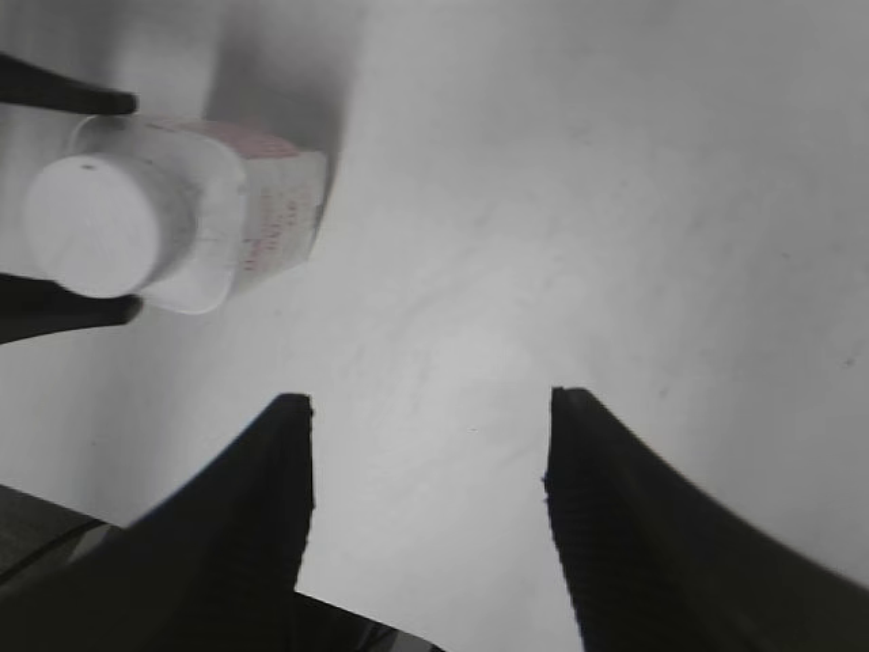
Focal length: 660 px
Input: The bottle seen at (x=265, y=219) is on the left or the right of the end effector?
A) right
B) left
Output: B
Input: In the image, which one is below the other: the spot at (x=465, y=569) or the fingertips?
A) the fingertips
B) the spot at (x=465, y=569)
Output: B
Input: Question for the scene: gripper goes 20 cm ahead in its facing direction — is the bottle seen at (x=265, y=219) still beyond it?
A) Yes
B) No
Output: B
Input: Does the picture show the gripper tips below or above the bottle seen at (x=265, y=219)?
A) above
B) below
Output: B
